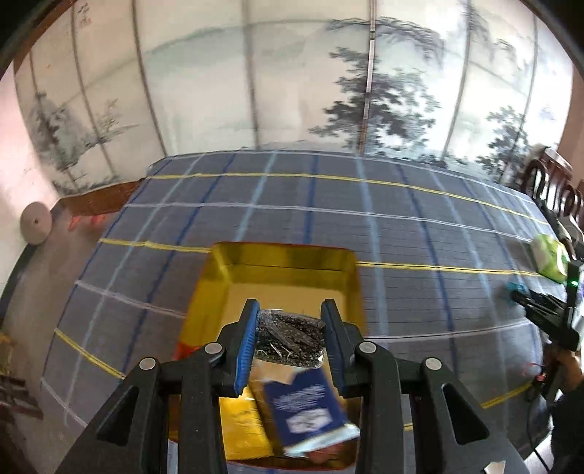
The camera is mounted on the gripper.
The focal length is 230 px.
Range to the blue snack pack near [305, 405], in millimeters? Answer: 143 mm
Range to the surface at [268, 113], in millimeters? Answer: 873 mm
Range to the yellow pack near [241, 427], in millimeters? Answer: 132 mm
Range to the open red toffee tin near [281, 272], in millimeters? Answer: 294 mm
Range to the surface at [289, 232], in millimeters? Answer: 347 mm
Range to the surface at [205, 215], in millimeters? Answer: 379 mm
